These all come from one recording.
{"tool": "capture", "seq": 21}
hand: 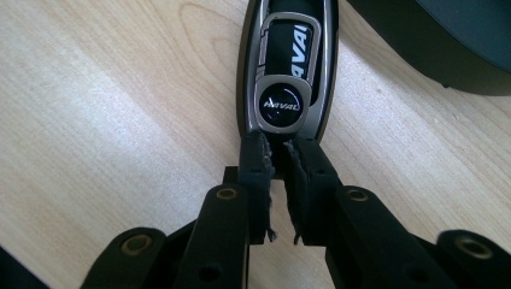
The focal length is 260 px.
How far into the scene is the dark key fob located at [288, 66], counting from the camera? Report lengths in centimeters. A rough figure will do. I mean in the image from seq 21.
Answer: 9 cm
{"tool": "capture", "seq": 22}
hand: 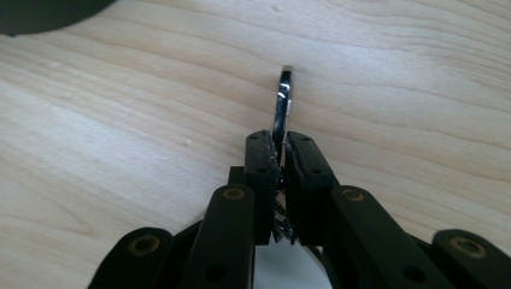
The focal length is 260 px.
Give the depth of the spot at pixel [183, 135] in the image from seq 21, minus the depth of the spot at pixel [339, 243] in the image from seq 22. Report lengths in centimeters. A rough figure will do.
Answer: 6 cm
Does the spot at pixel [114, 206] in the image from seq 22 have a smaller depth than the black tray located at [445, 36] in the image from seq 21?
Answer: No
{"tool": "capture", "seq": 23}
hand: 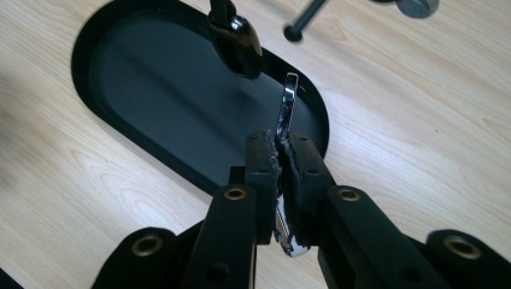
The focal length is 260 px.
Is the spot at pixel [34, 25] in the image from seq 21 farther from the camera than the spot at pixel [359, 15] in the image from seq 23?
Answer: No
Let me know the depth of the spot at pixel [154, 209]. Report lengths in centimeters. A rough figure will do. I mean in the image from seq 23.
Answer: 28 cm
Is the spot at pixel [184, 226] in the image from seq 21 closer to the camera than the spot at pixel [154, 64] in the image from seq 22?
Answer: Yes
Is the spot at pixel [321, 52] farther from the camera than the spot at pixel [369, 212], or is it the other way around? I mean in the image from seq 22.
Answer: The spot at pixel [321, 52]
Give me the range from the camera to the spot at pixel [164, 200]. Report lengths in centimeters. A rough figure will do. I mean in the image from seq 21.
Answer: 12 cm
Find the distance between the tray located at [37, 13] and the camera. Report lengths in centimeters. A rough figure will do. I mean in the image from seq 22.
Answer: 10 cm
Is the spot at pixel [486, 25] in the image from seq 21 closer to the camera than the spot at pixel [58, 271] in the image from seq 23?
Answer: Yes
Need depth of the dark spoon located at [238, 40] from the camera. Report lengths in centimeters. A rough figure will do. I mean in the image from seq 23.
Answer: 19 cm
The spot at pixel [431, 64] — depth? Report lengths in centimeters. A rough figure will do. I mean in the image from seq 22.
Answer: 11 cm
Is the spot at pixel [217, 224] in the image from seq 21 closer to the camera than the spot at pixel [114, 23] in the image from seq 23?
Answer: Yes
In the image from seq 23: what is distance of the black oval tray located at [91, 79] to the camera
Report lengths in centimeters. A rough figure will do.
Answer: 30 cm
